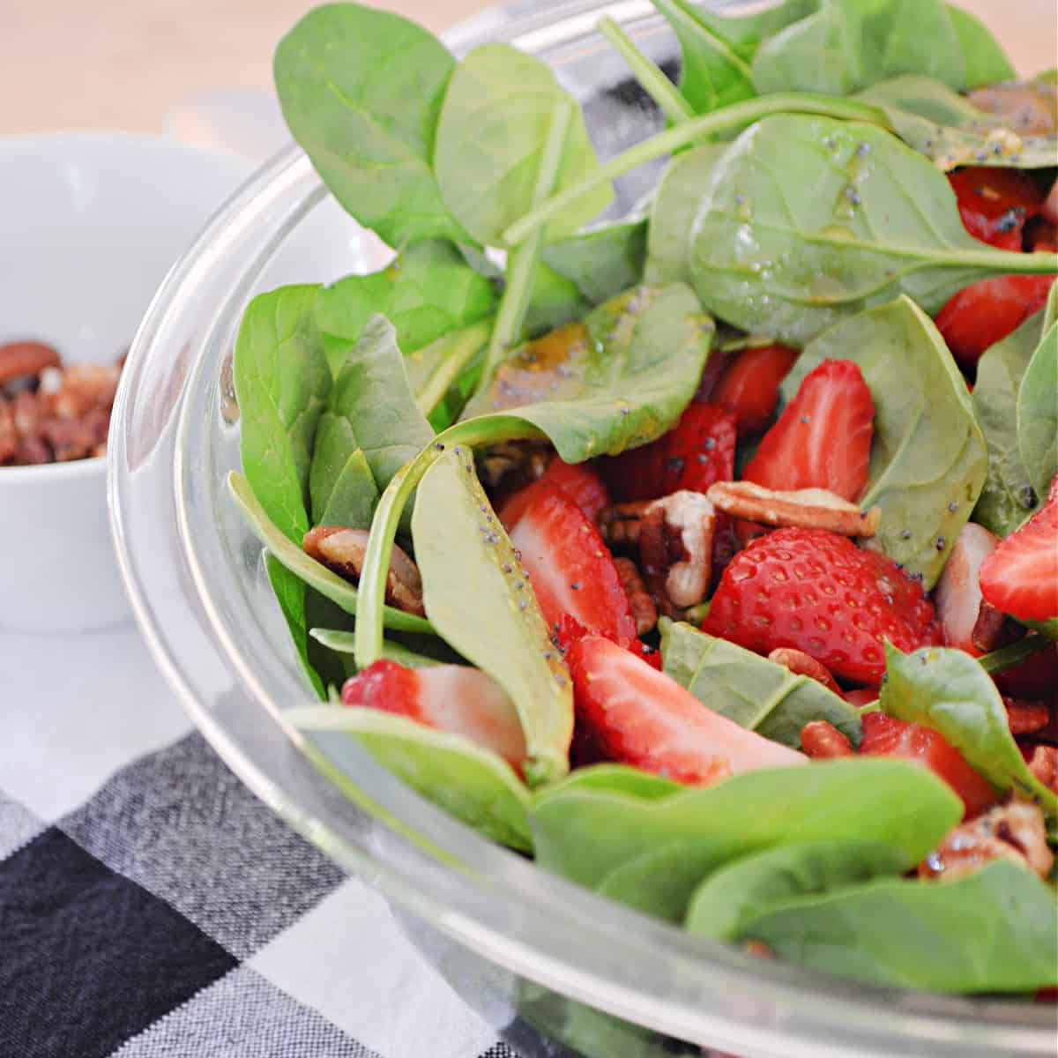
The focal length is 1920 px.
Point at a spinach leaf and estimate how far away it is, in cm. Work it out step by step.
Location: (735, 821)
Edge pixels: (535, 843), (957, 799)
Size in the image = √((957 − 535)² + (843 − 799)²) = 424 px
True size ≈ 4.8 cm
Distance = focal length × true size ÷ size in the image = 1920 × 4.8 ÷ 424 = 21.7 cm
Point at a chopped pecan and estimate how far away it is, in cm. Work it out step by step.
Location: (793, 509)
Edge pixels: (708, 494), (879, 522)
Size in the image = √((879 − 708)² + (522 − 494)²) = 173 px
True size ≈ 2.7 cm
Distance = focal length × true size ÷ size in the image = 1920 × 2.7 ÷ 173 = 30.0 cm
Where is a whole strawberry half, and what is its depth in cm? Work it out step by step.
Location: (820, 603)
Edge pixels: (720, 584), (936, 626)
Size in the image = √((936 − 720)² + (626 − 584)²) = 220 px
True size ≈ 3.1 cm
Distance = focal length × true size ÷ size in the image = 1920 × 3.1 ÷ 220 = 27.1 cm
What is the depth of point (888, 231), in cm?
31.6
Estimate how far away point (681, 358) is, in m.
0.31
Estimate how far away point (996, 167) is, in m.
0.33
